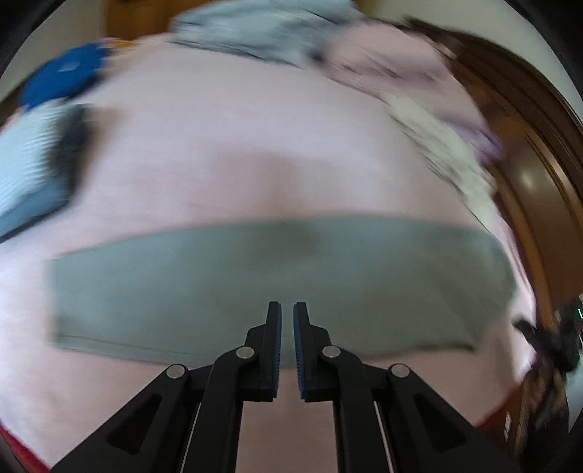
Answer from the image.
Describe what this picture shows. A black two-fingered gripper points toward a grey-green piece of fabric, possibly a garment, laid out on a pale pink cloth surface, with other blurry fabric items around the edges.
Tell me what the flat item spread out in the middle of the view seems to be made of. It seems to be made of soft fabric.
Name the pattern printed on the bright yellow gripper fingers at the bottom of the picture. The gripper fingers are black rather than yellow, and no printed pattern is visible on them.
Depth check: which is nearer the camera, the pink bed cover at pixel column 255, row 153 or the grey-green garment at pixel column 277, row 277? the grey-green garment
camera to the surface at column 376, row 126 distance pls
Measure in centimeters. 41.1 cm
